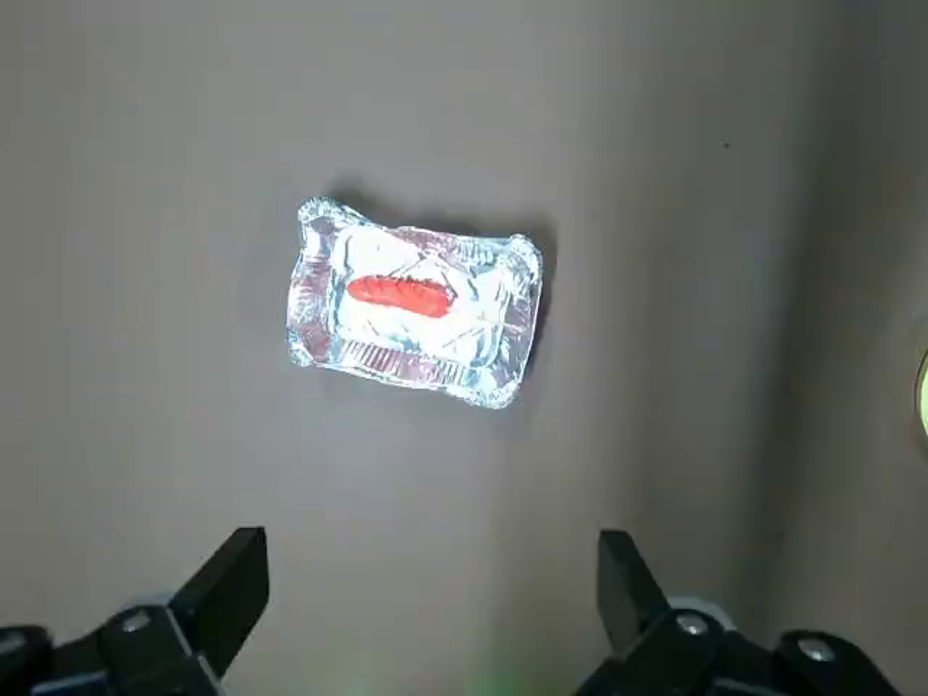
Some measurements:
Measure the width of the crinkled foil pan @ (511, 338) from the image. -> 6in
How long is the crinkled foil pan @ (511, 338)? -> 9in
